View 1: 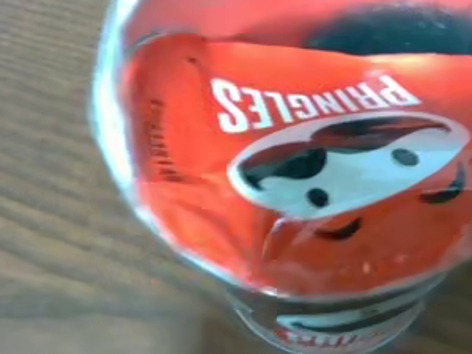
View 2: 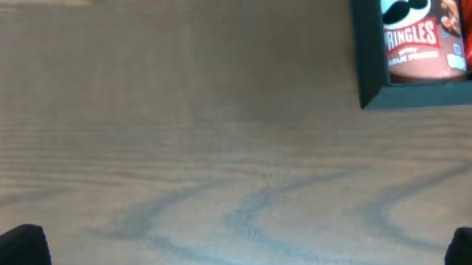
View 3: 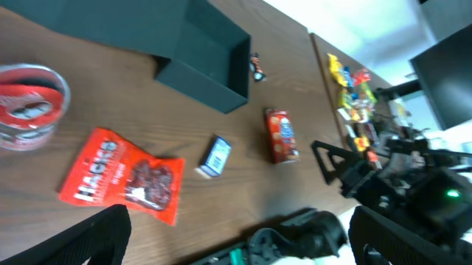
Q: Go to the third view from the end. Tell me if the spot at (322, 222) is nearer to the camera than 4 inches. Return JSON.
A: {"result": true}
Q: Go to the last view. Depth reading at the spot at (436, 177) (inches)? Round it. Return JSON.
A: {"result_in": 13}
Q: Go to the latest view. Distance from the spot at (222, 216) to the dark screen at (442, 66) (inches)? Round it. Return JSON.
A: {"result_in": 59}
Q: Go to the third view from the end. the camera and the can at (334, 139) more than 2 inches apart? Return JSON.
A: {"result": true}
